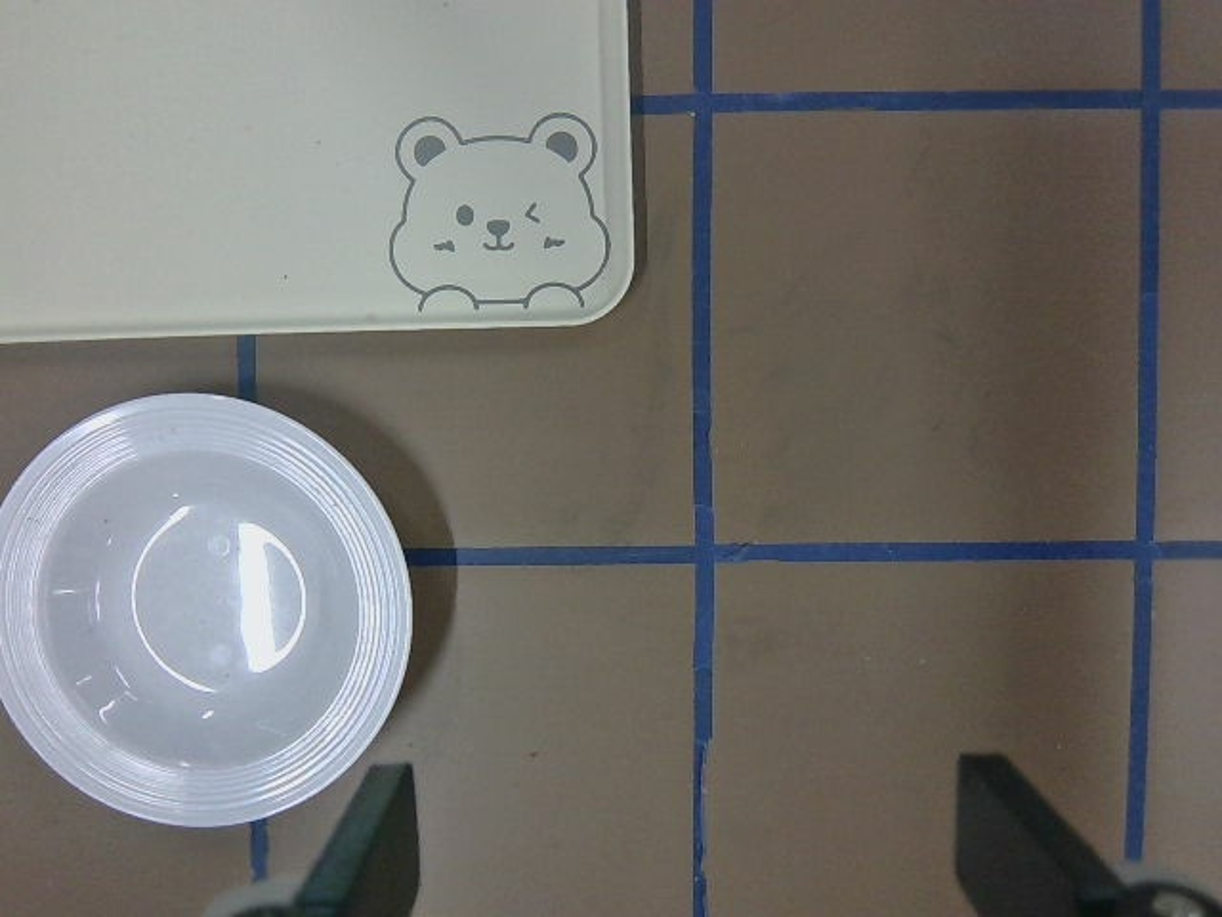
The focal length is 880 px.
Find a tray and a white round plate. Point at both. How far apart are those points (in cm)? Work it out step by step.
Tray: pixel (249, 167), depth ≈ 46.6 cm
White round plate: pixel (205, 593), depth ≈ 47.8 cm
Offset in the image plane ≈ 22.9 cm
Depth offset = 47.8 − 46.6 = 1.2 cm
Total distance = √(offset in the image plane² + depth offset²) = √(22.9² + 1.2²) = 22.9 cm
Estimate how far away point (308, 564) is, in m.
0.474
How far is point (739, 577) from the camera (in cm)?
48.0
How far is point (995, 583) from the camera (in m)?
0.480
